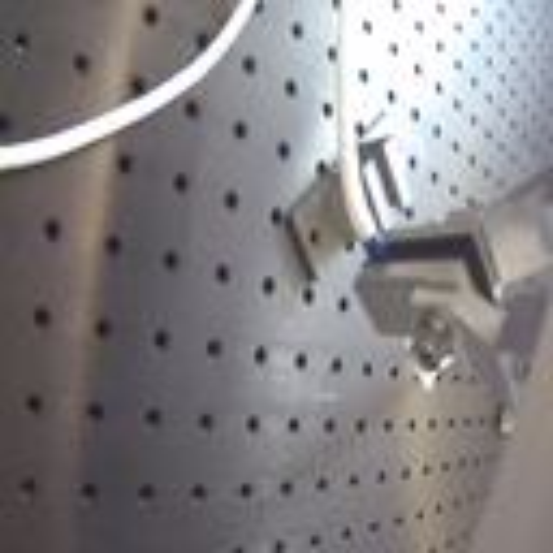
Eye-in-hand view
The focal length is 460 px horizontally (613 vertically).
### How do the spot at 313,144 and the spot at 166,455 compare, which is closer to the camera?
A: the spot at 166,455
B: the spot at 313,144
A

### Let me know the depth of the spot at 41,174.
A: 5.4 centimetres
B: 24.9 centimetres
C: 15.0 centimetres
D: 9.0 centimetres
C

### Find the distance between the spot at 369,179 and the camera.
A: 11.1 centimetres
B: 21.0 centimetres
C: 5.8 centimetres
B

### For this image, determine the depth of the spot at 92,265.
A: 28.5 centimetres
B: 16.3 centimetres
B

### I need to know: is the spot at 239,511 over 9 centimetres from the camera?
A: Yes
B: No
A

### For this image, determine the depth of the spot at 373,339.
A: 48.6 centimetres
B: 25.7 centimetres
B

